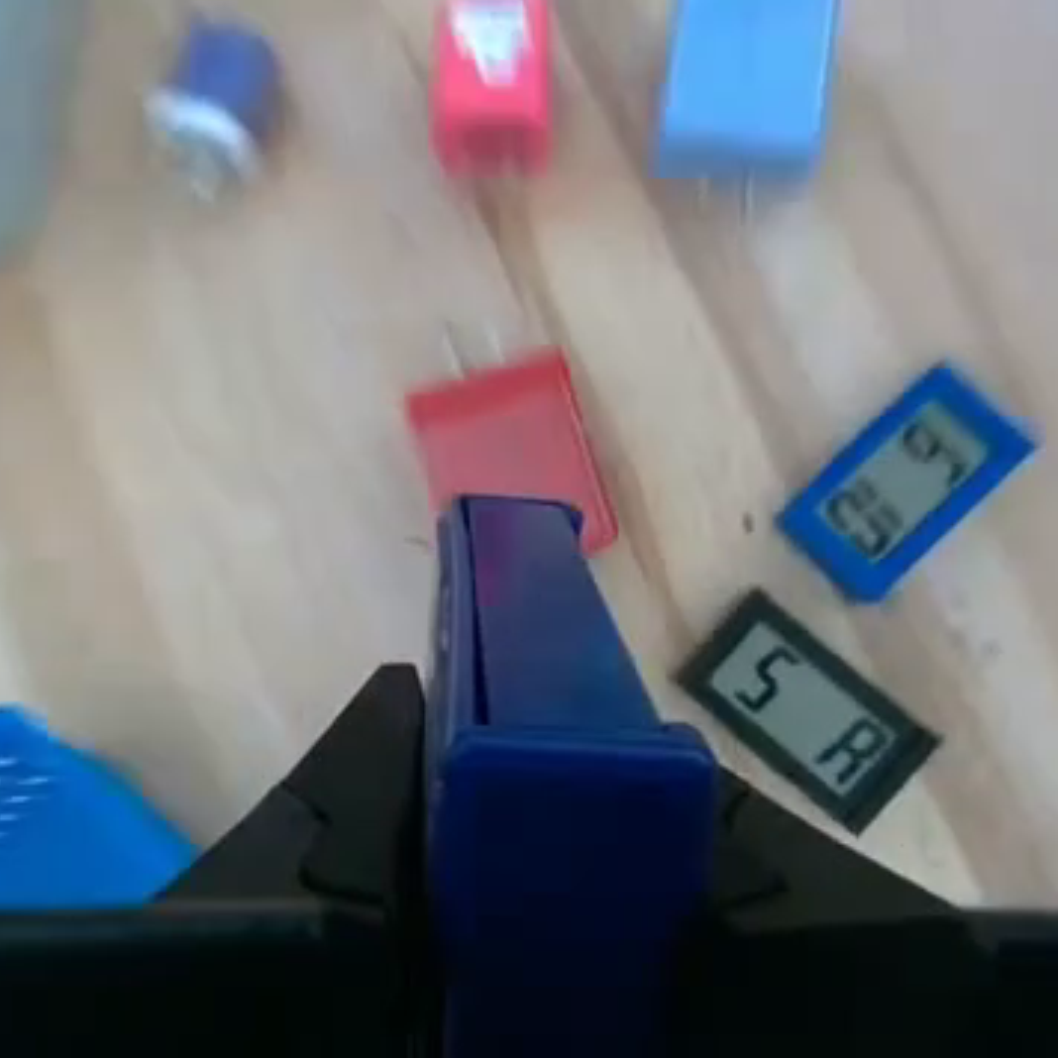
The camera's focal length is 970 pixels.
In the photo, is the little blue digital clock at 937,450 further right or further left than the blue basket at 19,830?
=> right
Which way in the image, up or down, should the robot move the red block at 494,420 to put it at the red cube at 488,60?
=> up
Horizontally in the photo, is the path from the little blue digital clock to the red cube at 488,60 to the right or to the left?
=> left
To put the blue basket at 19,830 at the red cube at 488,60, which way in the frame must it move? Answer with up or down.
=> up
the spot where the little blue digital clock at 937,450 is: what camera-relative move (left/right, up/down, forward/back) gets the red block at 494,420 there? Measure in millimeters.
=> right by 121, down by 8 and back by 2
